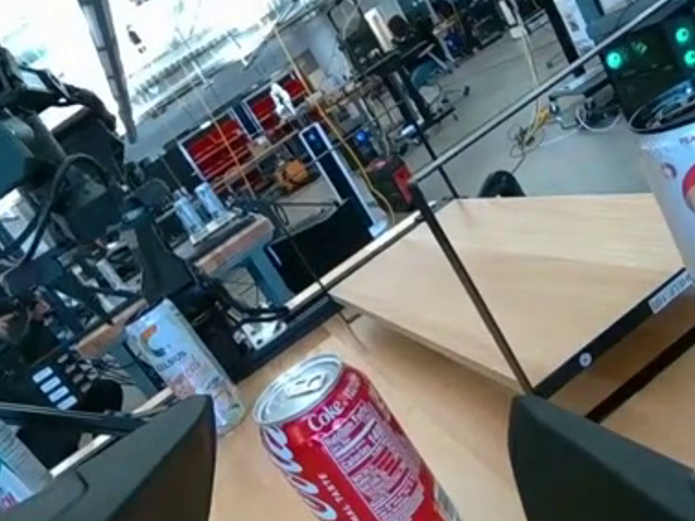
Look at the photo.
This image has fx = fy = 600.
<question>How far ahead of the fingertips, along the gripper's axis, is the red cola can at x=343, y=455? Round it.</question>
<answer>15 cm</answer>
